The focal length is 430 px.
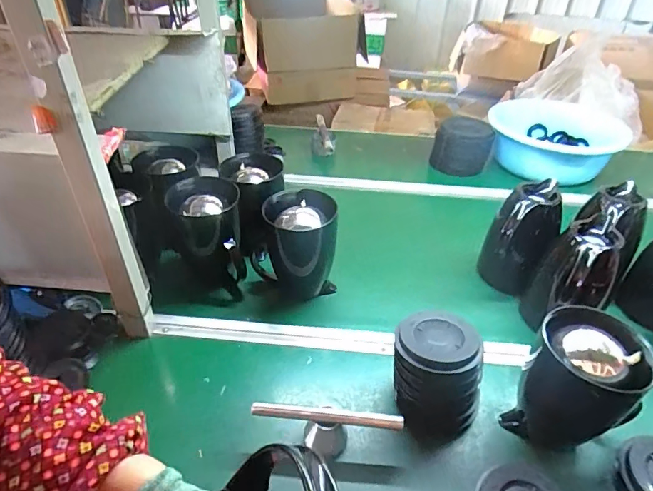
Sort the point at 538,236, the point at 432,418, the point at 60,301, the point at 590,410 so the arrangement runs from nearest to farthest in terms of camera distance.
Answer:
the point at 590,410 → the point at 432,418 → the point at 60,301 → the point at 538,236

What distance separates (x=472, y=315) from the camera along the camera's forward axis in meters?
0.84

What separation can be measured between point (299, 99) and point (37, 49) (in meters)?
1.58

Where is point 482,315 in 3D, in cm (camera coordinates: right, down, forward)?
(30.1, 13.3, 83.5)

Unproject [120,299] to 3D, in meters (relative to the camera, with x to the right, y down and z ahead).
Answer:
(-0.337, 0.088, 0.712)

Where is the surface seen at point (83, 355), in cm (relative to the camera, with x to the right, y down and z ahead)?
(-38.6, 17.3, 68.8)

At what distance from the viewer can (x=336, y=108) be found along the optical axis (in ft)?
6.66

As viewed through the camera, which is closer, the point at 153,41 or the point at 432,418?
the point at 432,418

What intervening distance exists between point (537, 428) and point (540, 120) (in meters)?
1.08

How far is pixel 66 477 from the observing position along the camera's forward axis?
31.6 centimetres

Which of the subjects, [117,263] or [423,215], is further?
[423,215]

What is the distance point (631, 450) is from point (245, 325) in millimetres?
615

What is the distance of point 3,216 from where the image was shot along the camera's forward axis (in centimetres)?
65.8

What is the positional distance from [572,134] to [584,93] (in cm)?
60.0

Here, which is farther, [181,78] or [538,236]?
[181,78]

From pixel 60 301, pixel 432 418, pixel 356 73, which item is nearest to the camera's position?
pixel 432 418

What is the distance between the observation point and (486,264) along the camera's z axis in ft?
3.02

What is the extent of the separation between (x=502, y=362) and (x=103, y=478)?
624 mm

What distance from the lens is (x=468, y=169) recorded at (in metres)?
1.31

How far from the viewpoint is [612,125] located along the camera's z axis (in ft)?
4.30

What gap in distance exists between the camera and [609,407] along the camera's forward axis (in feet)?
1.76

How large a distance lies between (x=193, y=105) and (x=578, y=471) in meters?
1.05

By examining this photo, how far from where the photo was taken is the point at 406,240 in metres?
1.04
